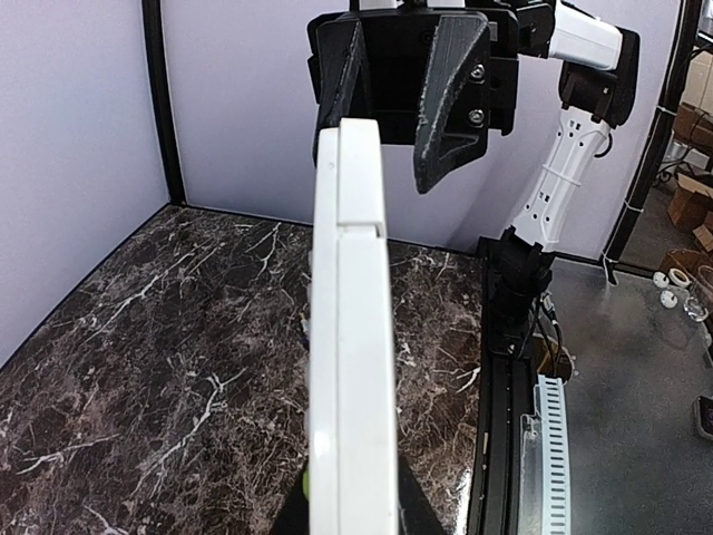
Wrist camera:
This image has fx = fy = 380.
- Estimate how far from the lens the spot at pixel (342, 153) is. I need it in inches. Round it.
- About 3 inches.
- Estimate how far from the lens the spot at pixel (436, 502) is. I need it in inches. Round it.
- About 14 inches.
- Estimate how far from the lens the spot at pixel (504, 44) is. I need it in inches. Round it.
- About 6 inches.
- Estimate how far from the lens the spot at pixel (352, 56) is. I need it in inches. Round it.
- About 5 inches.
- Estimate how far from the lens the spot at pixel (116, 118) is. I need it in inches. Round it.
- About 25 inches.
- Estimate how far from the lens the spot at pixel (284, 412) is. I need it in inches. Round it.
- About 17 inches.
